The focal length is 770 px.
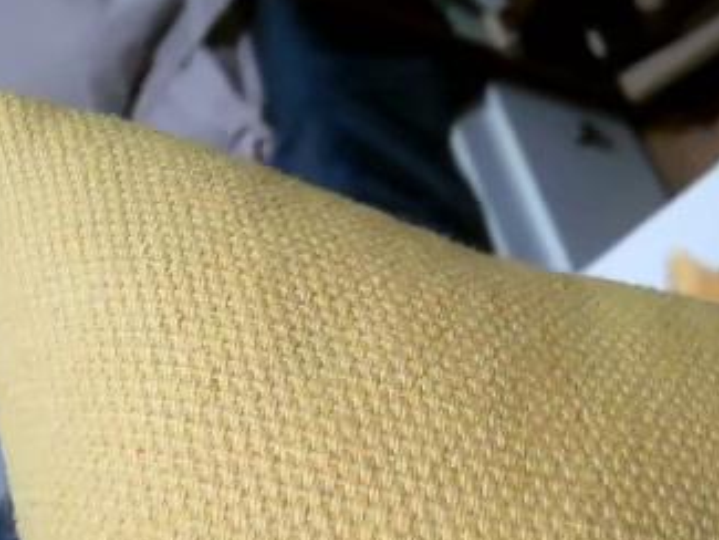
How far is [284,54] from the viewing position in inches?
31.45

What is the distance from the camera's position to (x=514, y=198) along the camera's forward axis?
727 millimetres

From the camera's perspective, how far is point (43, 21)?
1038mm

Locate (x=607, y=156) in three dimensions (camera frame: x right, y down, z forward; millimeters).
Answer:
(256, -118, 779)

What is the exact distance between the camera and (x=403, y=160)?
738 millimetres

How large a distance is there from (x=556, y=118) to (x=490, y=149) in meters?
0.078

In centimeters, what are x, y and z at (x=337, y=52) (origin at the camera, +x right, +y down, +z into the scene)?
(-2.2, -22.1, 77.5)

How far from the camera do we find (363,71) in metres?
0.772

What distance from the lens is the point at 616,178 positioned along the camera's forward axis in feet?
2.529

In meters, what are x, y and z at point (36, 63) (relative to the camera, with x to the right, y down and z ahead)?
(-0.422, -0.272, 1.027)

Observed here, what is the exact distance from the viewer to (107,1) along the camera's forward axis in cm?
104.7

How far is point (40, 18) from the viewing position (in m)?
1.038

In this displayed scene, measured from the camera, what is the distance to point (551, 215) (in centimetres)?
70.0

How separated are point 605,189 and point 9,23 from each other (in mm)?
793
